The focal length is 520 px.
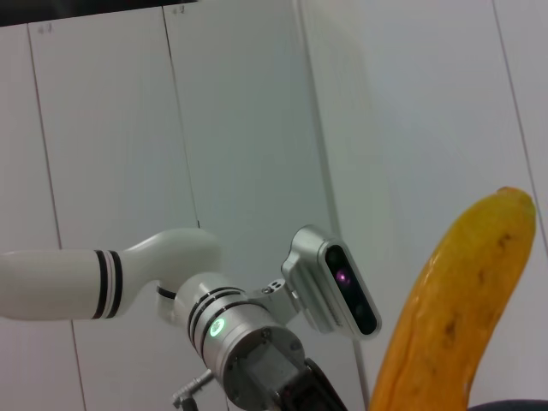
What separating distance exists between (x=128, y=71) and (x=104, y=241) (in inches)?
18.56

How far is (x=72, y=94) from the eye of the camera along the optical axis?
4.674 feet

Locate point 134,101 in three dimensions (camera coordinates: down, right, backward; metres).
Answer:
(-0.293, -0.400, -1.428)

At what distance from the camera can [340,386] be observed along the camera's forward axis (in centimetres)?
138.6

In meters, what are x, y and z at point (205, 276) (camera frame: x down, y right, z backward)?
(0.055, -0.060, -0.415)

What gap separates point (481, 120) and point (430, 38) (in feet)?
0.547

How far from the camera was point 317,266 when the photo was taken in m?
0.386

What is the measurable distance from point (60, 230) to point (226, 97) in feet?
1.885

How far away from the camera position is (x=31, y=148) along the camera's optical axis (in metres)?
1.410

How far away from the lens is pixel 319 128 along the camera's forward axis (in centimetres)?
142.9

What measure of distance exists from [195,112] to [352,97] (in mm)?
473

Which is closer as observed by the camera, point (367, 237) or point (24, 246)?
point (367, 237)

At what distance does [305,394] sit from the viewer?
296mm

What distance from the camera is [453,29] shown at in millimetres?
729

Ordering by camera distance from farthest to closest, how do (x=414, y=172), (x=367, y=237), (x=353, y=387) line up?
(x=353, y=387)
(x=367, y=237)
(x=414, y=172)

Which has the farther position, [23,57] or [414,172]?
[23,57]

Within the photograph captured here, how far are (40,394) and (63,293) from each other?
3.856ft

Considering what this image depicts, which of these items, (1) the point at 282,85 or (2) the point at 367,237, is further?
(1) the point at 282,85

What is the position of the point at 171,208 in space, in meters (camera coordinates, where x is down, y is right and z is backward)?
(0.001, -0.294, -1.409)

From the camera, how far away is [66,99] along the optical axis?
1423 mm

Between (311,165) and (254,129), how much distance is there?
185 mm

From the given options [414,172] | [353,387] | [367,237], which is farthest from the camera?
[353,387]

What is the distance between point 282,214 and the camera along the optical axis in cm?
141.3
